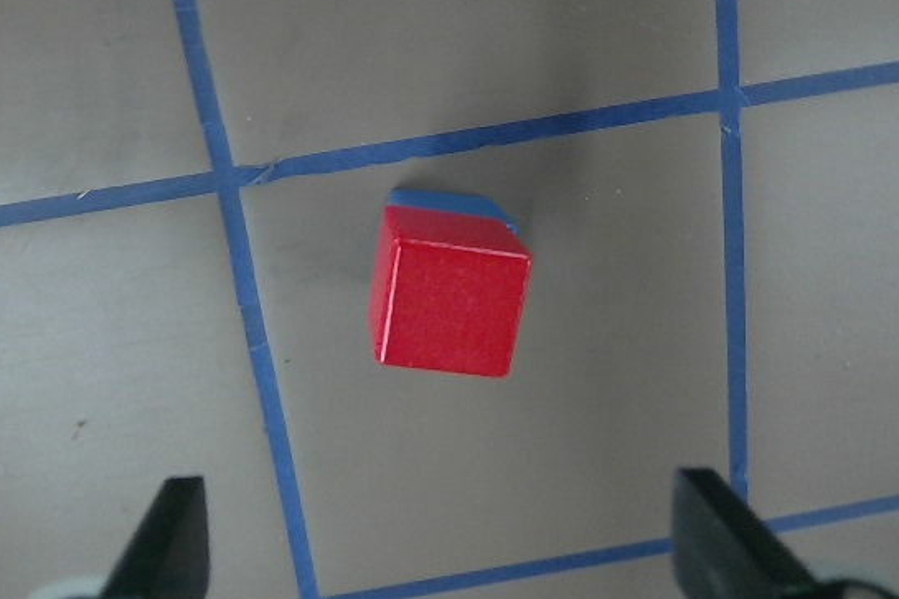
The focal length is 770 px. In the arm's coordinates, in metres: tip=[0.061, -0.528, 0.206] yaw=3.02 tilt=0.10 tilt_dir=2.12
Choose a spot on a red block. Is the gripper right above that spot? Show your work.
Red block: pixel (449, 286)
Spot straight below the gripper: (392, 315)
Offset right in the picture ≈ 0.021 m
Offset up in the picture ≈ 0.010 m
Picture right, in the arm's axes = (cos(yaw), sin(yaw)) = (cos(3.02), sin(3.02)) = (-0.993, 0.121)
Picture up, in the arm's axes = (-sin(yaw), cos(yaw)) = (-0.121, -0.993)
Move = offset right * picture right + offset up * picture up = 0.021 * (-0.993, 0.121) + 0.010 * (-0.121, -0.993) = (-0.022, -0.007) m
New position = tip + move = (0.061, -0.528) + (-0.022, -0.007) = (0.039, -0.535) m
Distance to move = sqrt((-0.022)^2 + (-0.007)^2) = 0.023 m
Lined up (within 0.02 m)? 0.023 >= 0.02, so no
